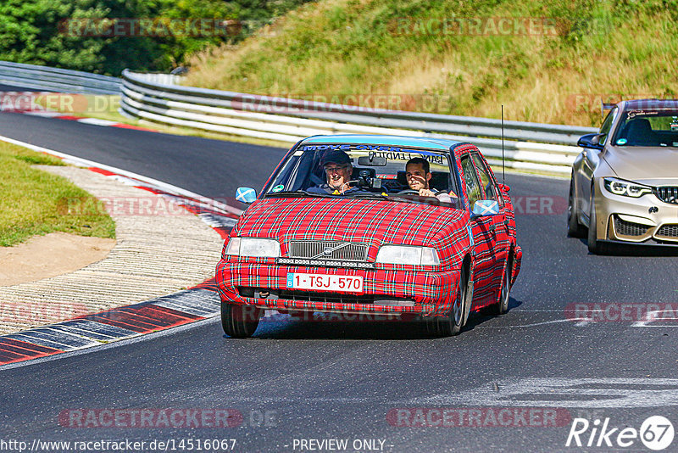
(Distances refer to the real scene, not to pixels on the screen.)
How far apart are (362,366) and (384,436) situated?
136 inches

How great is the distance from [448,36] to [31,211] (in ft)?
134

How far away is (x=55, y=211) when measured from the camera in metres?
28.8

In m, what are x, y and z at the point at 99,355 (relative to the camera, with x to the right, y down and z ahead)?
(-1.73, 0.93, 15.90)

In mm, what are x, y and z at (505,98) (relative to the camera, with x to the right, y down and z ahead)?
(4332, -3318, 57187)

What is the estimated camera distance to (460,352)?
15.8 meters

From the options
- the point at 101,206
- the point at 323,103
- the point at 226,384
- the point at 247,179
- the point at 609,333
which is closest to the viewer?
the point at 226,384

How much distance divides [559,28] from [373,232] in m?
49.0

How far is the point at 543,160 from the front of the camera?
43.8m

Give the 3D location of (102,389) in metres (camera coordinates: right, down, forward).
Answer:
(-1.46, 1.01, 13.64)

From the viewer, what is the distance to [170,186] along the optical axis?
36781 millimetres

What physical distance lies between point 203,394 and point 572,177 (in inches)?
676

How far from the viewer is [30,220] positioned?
2700 centimetres

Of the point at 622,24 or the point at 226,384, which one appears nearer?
the point at 226,384

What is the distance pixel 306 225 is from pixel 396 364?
1.59 meters

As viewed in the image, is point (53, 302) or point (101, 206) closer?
point (53, 302)

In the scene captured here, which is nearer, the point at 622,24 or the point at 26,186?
the point at 26,186

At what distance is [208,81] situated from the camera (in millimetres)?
71625

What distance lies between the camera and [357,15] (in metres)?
77.3

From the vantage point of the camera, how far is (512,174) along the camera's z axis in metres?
42.5

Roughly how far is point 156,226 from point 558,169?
1663 centimetres

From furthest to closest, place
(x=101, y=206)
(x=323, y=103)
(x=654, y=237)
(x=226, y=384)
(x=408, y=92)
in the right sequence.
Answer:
(x=408, y=92), (x=323, y=103), (x=101, y=206), (x=654, y=237), (x=226, y=384)

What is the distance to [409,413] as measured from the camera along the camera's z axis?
12.3m
